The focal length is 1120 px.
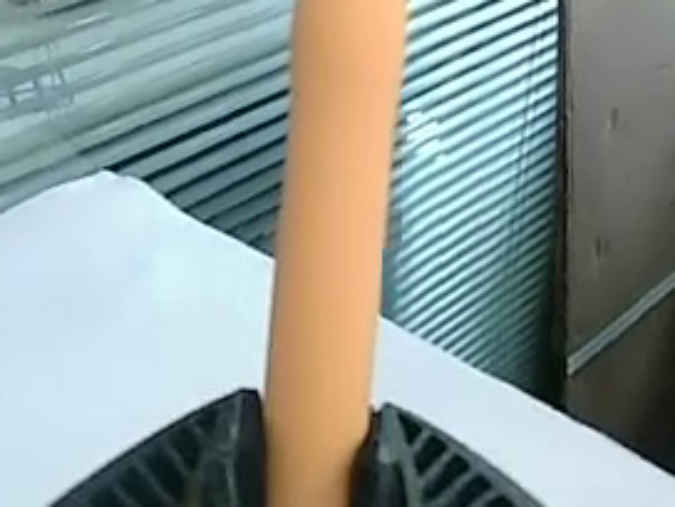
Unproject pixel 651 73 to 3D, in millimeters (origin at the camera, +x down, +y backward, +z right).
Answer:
(-180, -1118, 314)

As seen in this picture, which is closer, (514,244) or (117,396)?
(117,396)

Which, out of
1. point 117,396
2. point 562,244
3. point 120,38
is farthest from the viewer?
point 562,244

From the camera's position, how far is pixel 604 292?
1.183 m

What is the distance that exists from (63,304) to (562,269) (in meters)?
0.610

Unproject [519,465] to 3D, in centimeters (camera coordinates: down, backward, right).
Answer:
(10.6, -55.8, 9.1)

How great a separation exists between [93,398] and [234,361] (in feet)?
0.260

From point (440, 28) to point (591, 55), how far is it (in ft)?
0.517

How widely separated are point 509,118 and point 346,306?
39.13 inches

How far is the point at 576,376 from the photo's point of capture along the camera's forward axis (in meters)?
1.200

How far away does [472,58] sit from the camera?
104.1 cm

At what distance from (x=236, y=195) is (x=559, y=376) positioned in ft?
1.512

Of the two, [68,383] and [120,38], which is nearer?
[68,383]

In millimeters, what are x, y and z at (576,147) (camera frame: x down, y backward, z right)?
(-103, -1084, 233)

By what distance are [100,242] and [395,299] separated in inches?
16.66

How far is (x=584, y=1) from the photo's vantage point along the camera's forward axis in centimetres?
102.9

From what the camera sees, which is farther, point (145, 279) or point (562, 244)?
point (562, 244)

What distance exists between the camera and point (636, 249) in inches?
47.09

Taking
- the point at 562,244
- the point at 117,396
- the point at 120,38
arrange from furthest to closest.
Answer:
the point at 562,244
the point at 120,38
the point at 117,396

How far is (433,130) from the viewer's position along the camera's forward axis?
1038mm

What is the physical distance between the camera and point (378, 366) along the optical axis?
2.036 ft

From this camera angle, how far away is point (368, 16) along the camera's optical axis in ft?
0.401

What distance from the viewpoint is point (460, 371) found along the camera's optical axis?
61.6 centimetres
